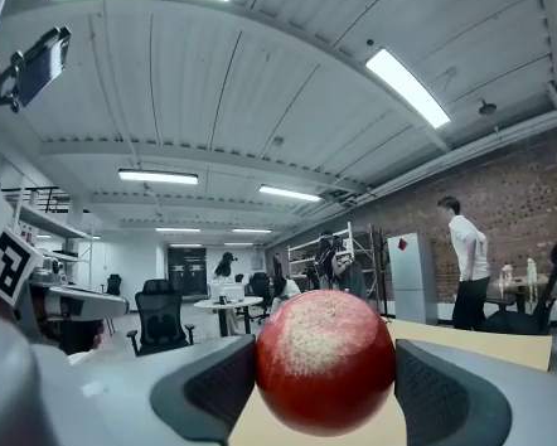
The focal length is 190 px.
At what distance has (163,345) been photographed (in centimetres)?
159.6

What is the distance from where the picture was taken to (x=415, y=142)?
229.6cm

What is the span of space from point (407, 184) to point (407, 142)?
0.793m

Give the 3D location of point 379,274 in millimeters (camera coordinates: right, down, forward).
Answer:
(1974, 991, 3280)

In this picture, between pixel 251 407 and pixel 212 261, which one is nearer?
pixel 251 407

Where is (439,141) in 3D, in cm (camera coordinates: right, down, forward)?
(207.1, -119.3, 192.0)

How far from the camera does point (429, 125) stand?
175.2 cm

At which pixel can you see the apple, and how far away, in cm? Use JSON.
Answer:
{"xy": [327, 359], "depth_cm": 5.8}

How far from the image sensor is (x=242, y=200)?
465.8cm

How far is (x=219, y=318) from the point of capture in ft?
8.128

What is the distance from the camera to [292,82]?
5.545 ft

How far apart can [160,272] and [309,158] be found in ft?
17.036

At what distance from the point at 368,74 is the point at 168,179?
2737 mm

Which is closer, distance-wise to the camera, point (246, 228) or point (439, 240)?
point (439, 240)

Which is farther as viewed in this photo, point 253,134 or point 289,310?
point 253,134

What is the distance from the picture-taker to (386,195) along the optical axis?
132.05 inches

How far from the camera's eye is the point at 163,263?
5422 millimetres

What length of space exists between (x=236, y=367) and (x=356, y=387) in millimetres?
50
